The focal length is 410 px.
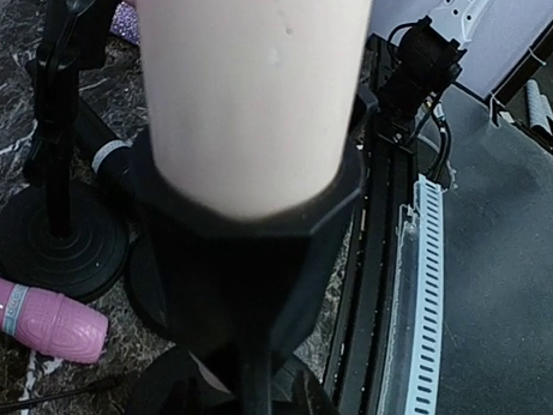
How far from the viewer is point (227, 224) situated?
58mm

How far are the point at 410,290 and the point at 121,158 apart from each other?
312 mm

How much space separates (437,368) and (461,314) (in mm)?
80

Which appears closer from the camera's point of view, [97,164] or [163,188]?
[163,188]

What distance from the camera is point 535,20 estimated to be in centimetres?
61.8

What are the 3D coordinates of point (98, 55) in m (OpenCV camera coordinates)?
(-0.092, -0.078, 0.190)

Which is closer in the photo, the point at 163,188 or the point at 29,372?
the point at 163,188

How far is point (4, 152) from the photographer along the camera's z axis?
31.6cm

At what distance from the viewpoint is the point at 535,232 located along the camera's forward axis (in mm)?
588

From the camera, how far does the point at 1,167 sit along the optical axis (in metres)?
0.308

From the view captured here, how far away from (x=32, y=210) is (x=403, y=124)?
0.483 metres

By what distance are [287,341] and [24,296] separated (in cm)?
22.8

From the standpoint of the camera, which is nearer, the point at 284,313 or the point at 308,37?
the point at 308,37

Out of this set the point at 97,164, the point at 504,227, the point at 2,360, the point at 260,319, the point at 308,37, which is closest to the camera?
the point at 308,37

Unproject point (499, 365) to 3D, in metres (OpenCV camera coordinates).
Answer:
(0.261, 0.185, 0.410)

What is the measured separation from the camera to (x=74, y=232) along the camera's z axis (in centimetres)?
29.1

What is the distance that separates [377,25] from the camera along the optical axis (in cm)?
72.8

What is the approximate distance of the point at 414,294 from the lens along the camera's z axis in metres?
0.414

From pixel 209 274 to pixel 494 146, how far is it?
2.468 feet

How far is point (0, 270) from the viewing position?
0.260 metres

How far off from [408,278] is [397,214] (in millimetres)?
84

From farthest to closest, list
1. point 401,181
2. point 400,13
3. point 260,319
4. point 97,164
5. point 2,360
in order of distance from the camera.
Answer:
point 400,13 > point 401,181 > point 97,164 > point 2,360 > point 260,319

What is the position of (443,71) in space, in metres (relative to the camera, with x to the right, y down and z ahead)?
(0.218, -0.170, 0.481)
